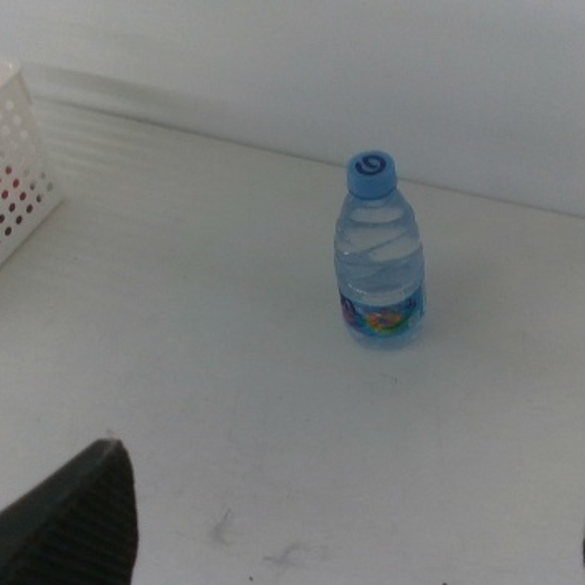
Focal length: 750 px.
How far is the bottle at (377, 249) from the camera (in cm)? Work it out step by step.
Actual span ≈ 6.0 cm
Edge pixels: (333, 254), (421, 246)
Span in the image = √((421 − 333)² + (254 − 246)²) = 88 px
Distance from the camera = focal length × actual span / span in the image = 750 × 6.0 / 88 = 51.1 cm
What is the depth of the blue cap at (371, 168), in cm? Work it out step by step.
Actual span ≈ 3.0 cm
Edge pixels: (371, 151), (371, 199)
Span in the image = 199 − 151 = 48 px
Distance from the camera = focal length × actual span / span in the image = 750 × 3.0 / 48 = 46.9 cm
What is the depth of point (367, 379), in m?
0.581
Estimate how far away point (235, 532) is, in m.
0.509
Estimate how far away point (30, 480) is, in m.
0.549
